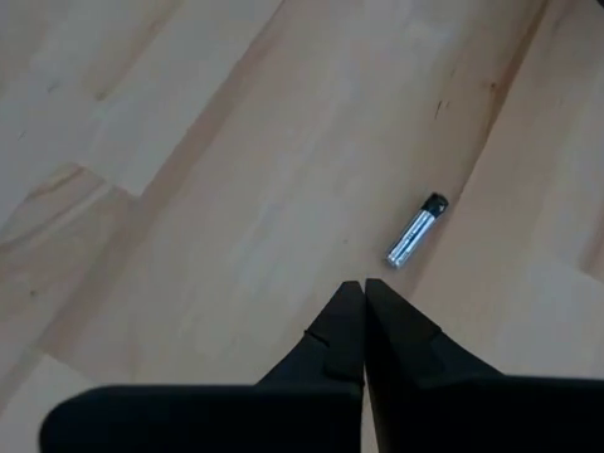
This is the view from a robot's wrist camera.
Q: camera to the spot at x=55, y=290 distance pls
No need to be exact.
A: 19 cm.
Q: camera to the spot at x=25, y=243 distance pls
No need to be exact.
A: 19 cm.
Q: camera to the spot at x=375, y=212 distance pls
No need to be exact.
A: 21 cm.
Q: camera to the spot at x=246, y=261 distance pls
No need to be exact.
A: 20 cm.
